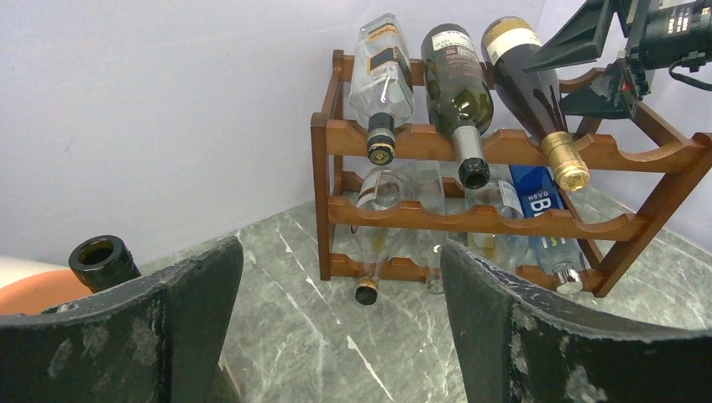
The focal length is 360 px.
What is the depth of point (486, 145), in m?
0.393
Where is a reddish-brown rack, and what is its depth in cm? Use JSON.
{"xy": [681, 157], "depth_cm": 38.5}
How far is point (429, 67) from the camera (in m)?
0.462
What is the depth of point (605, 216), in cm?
67.7
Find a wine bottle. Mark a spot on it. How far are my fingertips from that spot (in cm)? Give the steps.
Where the fingertips would meet: at (339, 246), depth: about 14.9 cm
Wine bottle: at (461, 107), depth: about 39.9 cm
Forward = object depth - fingertip depth = 39.9 - 14.9 = 25.0 cm
Right of the fingertips: about 12.4 cm
Down from the fingertips: about -12.4 cm
Total distance = sqrt(forward^2 + right^2 + down^2) = sqrt(25.0^2 + 12.4^2 + (-12.4)^2) = 30.5 cm
